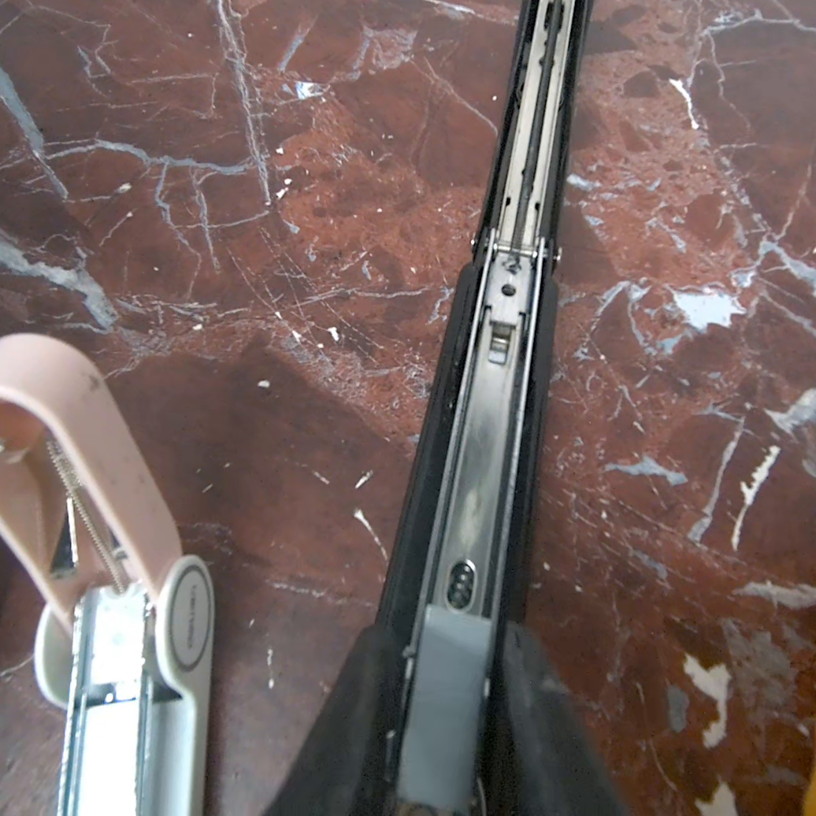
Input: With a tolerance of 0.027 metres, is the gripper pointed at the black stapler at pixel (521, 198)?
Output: No
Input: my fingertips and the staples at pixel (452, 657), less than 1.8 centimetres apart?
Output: Yes
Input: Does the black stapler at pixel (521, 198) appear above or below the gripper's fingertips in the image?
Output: Above
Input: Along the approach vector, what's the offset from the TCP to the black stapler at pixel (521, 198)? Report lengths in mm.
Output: 99 millimetres
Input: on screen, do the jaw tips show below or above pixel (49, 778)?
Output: Above
